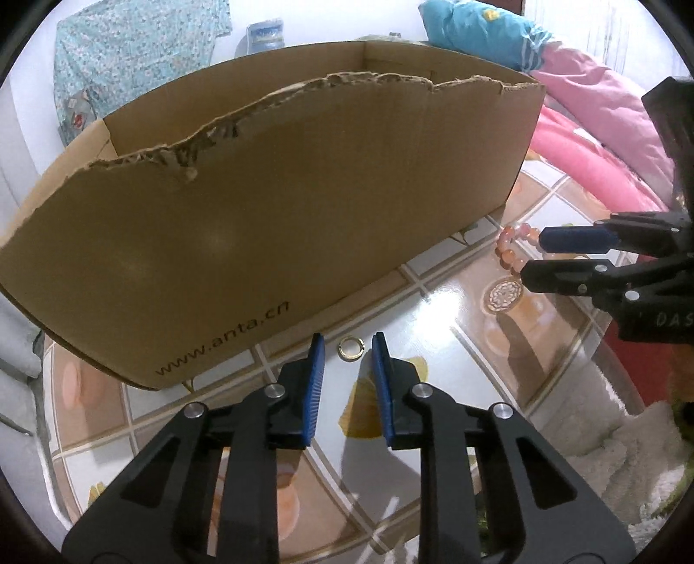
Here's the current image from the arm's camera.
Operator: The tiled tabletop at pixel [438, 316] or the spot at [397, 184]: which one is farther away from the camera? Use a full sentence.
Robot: As for the tiled tabletop at pixel [438, 316] and the spot at [397, 184], the farther away is the tiled tabletop at pixel [438, 316].
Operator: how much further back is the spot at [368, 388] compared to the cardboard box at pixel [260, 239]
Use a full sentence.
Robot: How much farther the spot at [368, 388] is than the cardboard box at pixel [260, 239] from the camera: 3.6cm.
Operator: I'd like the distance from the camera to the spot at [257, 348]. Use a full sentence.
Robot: The depth of the spot at [257, 348] is 13.0cm.
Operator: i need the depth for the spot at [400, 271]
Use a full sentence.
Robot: Along the camera's viewing axis, the spot at [400, 271] is 16.0cm out.
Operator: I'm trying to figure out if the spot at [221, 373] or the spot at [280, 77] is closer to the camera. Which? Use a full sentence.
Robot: In the comparison between the spot at [221, 373] and the spot at [280, 77], the closer to the camera is the spot at [221, 373].
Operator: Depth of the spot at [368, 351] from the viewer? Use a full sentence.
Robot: Along the camera's viewing axis, the spot at [368, 351] is 13.0cm out.
